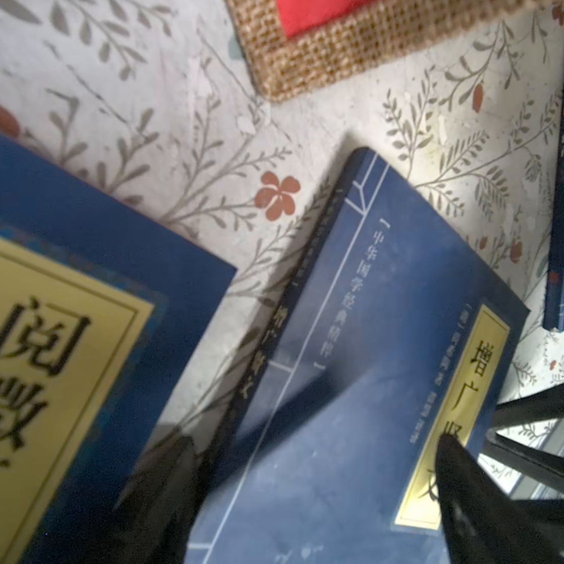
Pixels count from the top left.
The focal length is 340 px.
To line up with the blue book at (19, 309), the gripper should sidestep left.
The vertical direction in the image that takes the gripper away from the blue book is down.
